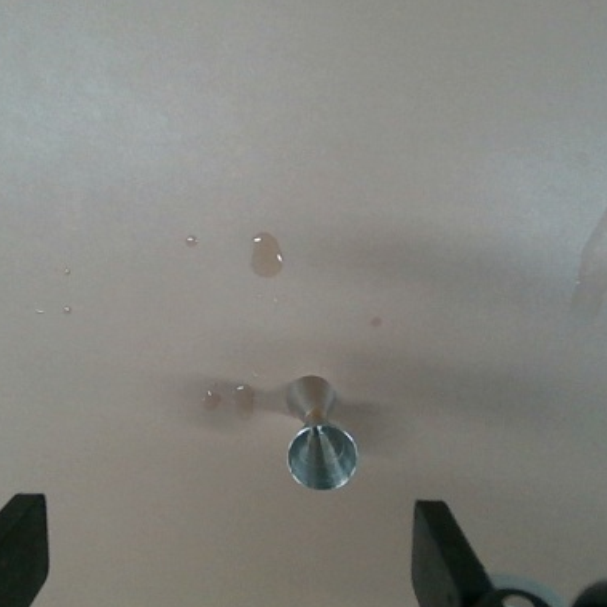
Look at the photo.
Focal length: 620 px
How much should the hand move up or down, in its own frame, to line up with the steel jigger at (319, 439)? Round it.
down 6 cm
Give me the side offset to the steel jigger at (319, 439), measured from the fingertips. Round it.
right 5 cm
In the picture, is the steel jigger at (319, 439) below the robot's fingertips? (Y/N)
N
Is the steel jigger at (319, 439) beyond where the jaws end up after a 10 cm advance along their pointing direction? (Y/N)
Y
